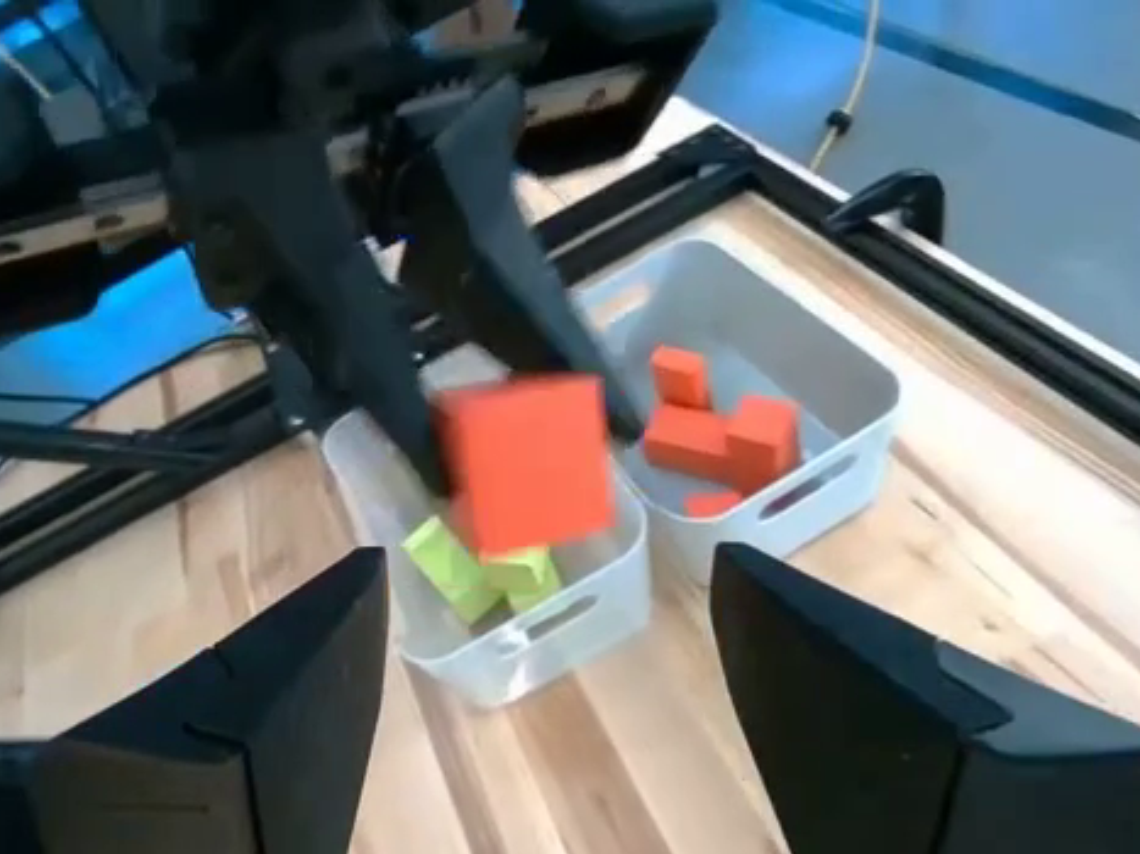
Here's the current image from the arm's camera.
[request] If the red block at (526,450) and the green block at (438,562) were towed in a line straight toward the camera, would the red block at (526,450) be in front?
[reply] Yes
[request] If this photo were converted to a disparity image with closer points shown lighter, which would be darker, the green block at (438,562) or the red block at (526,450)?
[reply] The green block
